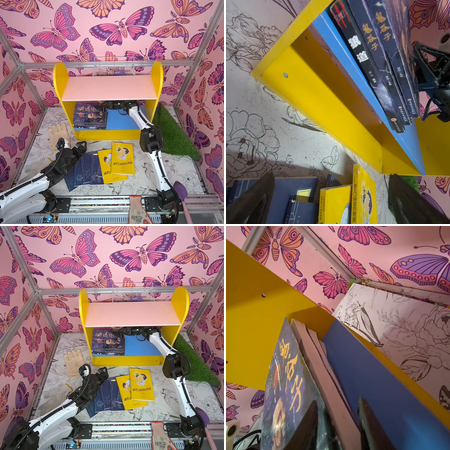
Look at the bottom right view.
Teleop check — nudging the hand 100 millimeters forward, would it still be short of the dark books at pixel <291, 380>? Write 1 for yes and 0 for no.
0
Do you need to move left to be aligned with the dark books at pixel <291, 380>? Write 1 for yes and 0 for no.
1
